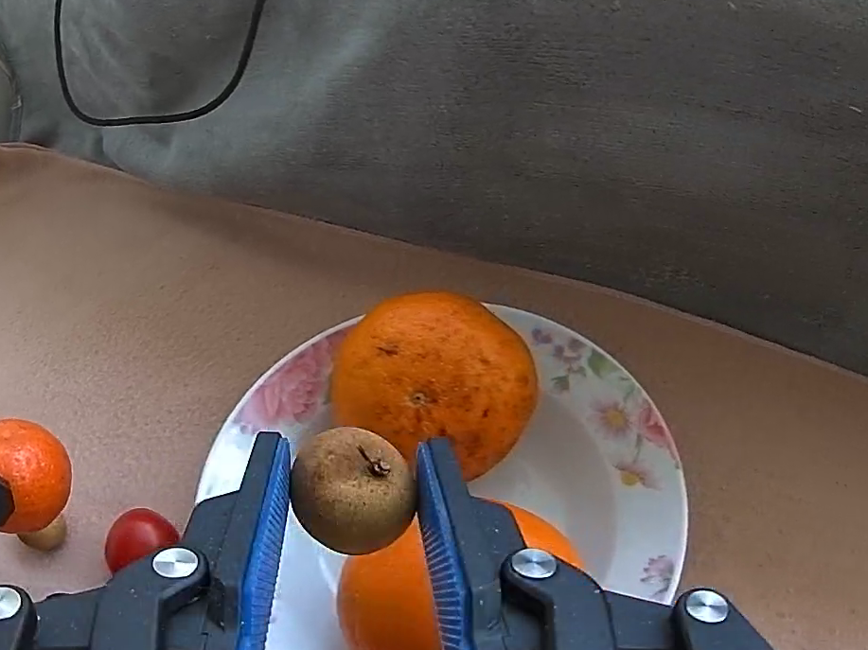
the depth move for the brown fruit at (349, 483) to reach the flowered plate at (596, 465), relative to the camera, is farther
Centring the tomato at (139, 529) horizontally in the photo means moving it to the right.
The depth of the brown fruit at (349, 483) relative to the tomato at (139, 529), from the camera's perspective: closer.
